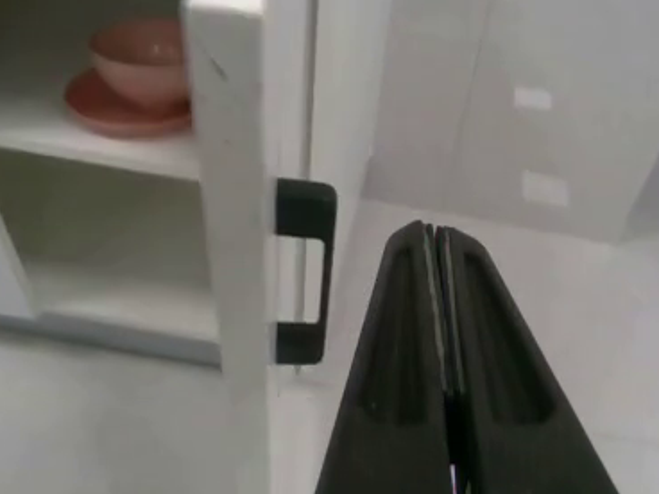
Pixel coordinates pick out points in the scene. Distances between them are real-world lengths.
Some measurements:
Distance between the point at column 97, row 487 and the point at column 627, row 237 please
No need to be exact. Taking depth into account, the point at column 97, row 487 and the point at column 627, row 237 are 1141 millimeters apart.
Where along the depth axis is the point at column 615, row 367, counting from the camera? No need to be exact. The point at column 615, row 367 lies at roughly 981 millimeters from the camera.
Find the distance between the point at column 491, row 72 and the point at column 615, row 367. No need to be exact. A string stretched from the point at column 491, row 72 to the point at column 615, row 367 would measure 570 millimeters.
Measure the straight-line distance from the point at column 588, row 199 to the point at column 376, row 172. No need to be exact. The real-world distance between the point at column 588, row 199 and the point at column 376, row 172 is approximately 425 millimeters.
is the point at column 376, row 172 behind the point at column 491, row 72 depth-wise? yes
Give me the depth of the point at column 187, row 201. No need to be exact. The depth of the point at column 187, row 201 is 1050 millimeters.
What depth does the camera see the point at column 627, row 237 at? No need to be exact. The point at column 627, row 237 lies at roughly 1251 millimeters from the camera.
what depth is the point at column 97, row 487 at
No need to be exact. Seen from the camera, the point at column 97, row 487 lies at a depth of 804 millimeters.
